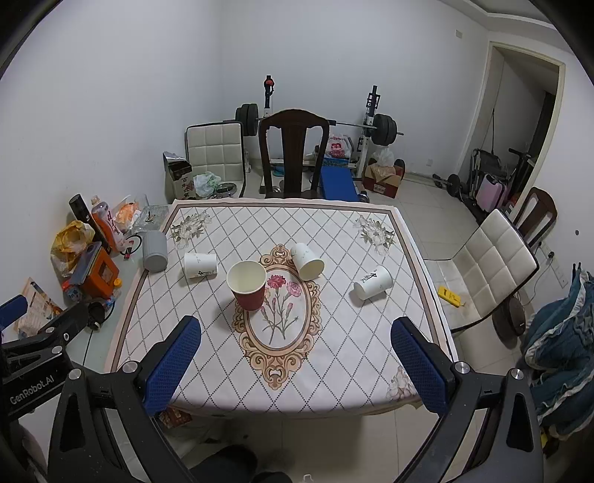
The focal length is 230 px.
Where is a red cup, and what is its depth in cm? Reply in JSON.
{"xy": [246, 277], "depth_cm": 51.1}
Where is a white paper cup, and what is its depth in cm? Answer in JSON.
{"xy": [310, 265], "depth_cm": 58.4}
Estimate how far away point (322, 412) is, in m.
0.398
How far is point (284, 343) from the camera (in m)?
0.496
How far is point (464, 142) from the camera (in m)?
2.150
